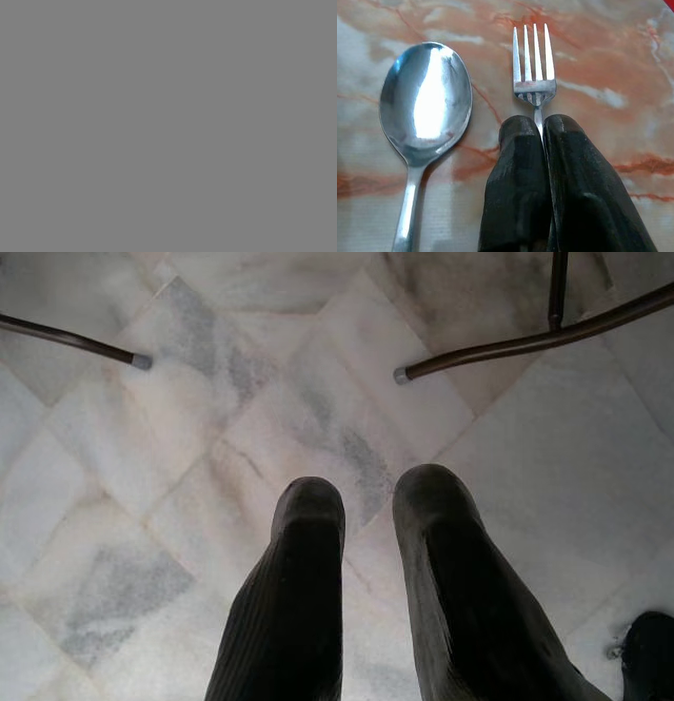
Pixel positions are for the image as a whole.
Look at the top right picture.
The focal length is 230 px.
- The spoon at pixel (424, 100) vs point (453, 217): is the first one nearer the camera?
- no
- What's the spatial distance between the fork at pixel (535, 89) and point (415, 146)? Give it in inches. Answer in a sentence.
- The vector from the fork at pixel (535, 89) to point (415, 146) has a length of 3.0 in.
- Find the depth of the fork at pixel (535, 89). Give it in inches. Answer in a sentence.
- The fork at pixel (535, 89) lies at roughly 5.5 in from the camera.
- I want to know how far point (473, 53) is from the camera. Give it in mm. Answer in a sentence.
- From the lens, point (473, 53) is about 140 mm away.
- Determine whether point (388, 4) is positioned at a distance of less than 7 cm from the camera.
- no
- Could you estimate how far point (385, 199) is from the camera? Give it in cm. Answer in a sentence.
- From the lens, point (385, 199) is about 9.0 cm away.
